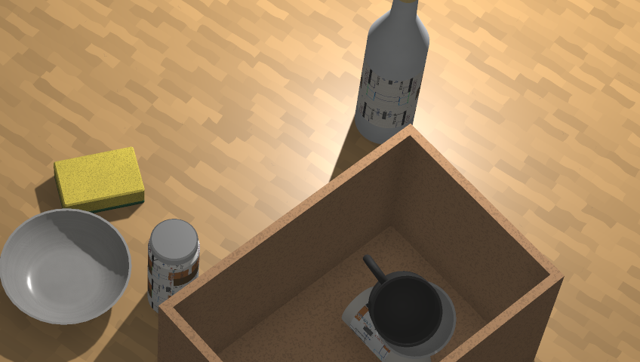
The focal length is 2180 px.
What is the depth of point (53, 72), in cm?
281.7
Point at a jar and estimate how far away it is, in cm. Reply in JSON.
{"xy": [171, 259], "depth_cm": 252.4}
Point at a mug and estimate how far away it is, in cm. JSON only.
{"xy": [403, 306], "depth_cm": 257.5}
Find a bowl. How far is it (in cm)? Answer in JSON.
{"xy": [65, 266], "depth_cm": 267.1}
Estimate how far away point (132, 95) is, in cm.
280.8
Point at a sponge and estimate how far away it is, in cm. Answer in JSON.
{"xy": [100, 181], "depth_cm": 270.2}
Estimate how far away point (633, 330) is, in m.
2.688
